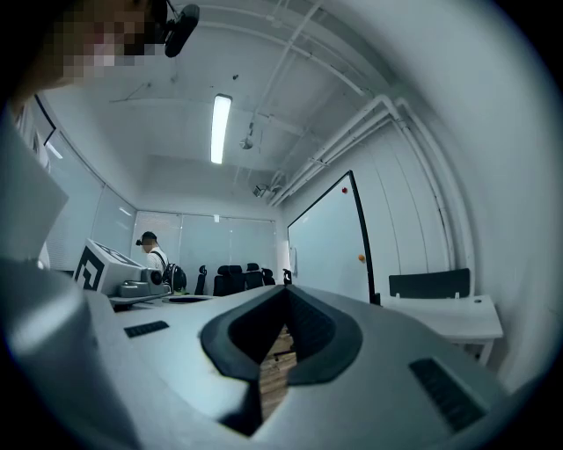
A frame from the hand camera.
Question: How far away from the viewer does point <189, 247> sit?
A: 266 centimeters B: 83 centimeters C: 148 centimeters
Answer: A: 266 centimeters

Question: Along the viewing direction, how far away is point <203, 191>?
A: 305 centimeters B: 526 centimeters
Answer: A: 305 centimeters

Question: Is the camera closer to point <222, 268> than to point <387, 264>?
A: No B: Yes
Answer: A: No

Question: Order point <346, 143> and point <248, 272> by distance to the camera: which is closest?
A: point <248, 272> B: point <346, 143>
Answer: B: point <346, 143>

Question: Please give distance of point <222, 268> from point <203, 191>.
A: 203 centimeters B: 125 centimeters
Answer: A: 203 centimeters

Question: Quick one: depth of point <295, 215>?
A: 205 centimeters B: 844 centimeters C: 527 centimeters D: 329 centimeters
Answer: D: 329 centimeters

